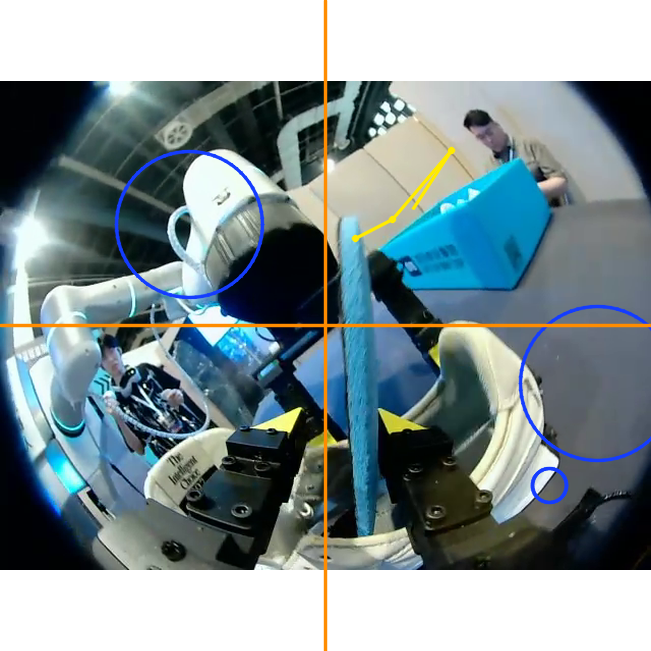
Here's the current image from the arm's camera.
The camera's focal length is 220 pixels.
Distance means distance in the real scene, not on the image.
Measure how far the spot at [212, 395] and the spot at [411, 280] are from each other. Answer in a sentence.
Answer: The spot at [411, 280] lies at a distance from the spot at [212, 395] of about 2551 mm.
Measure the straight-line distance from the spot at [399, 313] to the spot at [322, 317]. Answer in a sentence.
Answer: The 3D distance between the spot at [399, 313] and the spot at [322, 317] comes to 53 mm.
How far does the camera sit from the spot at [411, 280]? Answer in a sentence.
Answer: The spot at [411, 280] has a depth from the camera of 517 mm.
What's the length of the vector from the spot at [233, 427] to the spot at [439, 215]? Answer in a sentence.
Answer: Measured in 3D, the distance from the spot at [233, 427] to the spot at [439, 215] is 2932 mm.
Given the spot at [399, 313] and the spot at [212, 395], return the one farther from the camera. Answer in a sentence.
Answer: Given the spot at [399, 313] and the spot at [212, 395], the farther one from the lens is the spot at [212, 395].
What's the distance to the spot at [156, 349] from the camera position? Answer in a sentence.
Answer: The camera sees the spot at [156, 349] at a depth of 2192 mm.
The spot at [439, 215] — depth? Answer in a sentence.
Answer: The camera sees the spot at [439, 215] at a depth of 264 mm.
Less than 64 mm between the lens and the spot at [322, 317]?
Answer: no
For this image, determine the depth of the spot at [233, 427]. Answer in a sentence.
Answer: The distance from the camera to the spot at [233, 427] is 2327 mm.
